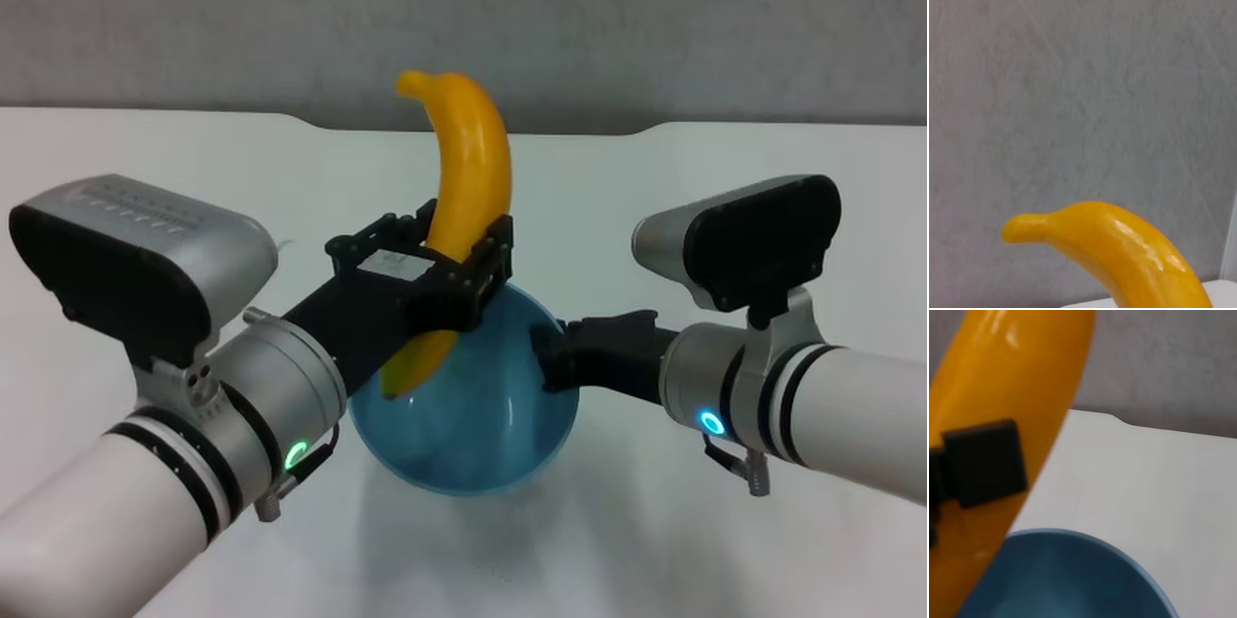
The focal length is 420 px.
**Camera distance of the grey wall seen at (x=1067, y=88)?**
About 59.9 cm

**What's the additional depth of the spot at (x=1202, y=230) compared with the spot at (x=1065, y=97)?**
About 20.6 cm

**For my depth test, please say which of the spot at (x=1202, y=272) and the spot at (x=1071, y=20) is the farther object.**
The spot at (x=1202, y=272)

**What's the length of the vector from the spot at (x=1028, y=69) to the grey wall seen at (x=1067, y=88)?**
About 6.5 cm

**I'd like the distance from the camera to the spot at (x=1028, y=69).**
About 56.4 cm

